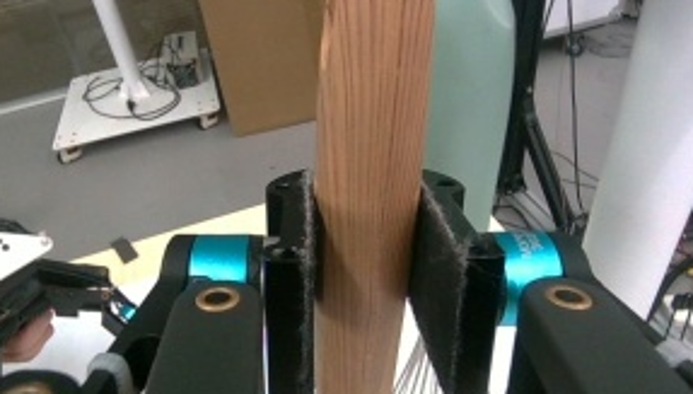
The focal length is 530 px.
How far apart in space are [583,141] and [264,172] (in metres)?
1.077

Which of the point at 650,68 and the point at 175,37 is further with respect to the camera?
the point at 175,37

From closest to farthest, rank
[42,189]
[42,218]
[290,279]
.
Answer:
[290,279] < [42,218] < [42,189]

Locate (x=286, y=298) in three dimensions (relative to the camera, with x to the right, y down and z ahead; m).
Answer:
(-0.009, 0.015, 0.076)

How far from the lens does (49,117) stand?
7.589 feet

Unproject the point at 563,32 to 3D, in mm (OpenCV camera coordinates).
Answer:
(890, -677, 2223)

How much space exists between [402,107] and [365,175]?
12mm

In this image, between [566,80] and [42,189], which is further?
[566,80]

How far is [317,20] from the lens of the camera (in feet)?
5.977

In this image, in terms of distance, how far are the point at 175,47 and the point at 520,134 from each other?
1.540 metres

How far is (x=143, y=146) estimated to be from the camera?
2.032 metres

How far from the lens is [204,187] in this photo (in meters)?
1.783

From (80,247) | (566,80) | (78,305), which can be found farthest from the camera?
(566,80)

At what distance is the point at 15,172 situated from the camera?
1.977 metres

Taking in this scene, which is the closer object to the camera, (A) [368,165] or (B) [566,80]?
(A) [368,165]

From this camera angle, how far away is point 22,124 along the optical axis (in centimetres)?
229.0

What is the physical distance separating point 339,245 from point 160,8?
250.5cm

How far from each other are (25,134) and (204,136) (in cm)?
87.3

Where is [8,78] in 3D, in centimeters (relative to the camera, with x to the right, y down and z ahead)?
(-159.0, -55.8, 234.2)

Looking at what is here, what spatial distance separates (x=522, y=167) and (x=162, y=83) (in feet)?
4.904

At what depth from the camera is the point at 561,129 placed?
189.1 cm

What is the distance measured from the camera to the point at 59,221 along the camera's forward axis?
1.721m

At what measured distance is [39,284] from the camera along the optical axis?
0.384 metres
